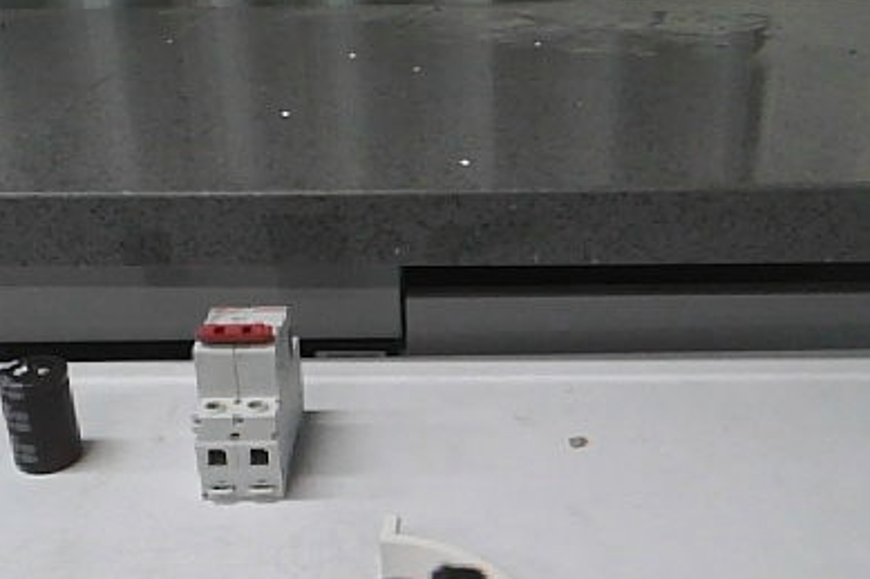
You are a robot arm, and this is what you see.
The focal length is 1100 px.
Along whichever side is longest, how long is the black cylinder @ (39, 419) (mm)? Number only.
53
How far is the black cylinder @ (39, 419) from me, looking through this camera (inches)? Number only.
19.1
